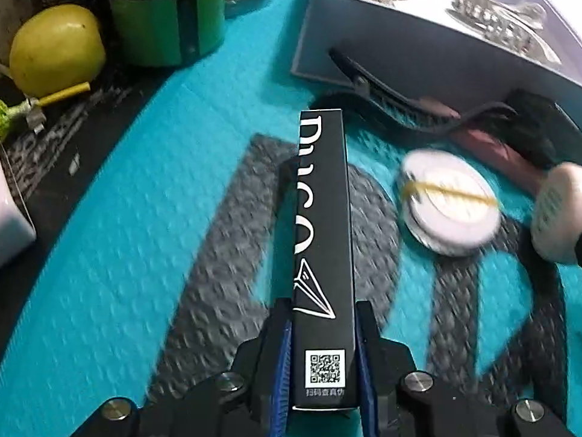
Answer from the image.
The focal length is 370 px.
Question: Tell me the move, in the camera's own directions (left/right, up/down, forward/back), that brings the black carton at column 322, row 318 to where the lemon at column 58, row 52 is.
Answer: 5.2 inches to the left, 4.4 inches up, 1.4 inches forward

Question: Fingers open to 1.7 inches. Is the black carton at column 322, row 318 too wide for them?
Answer: no

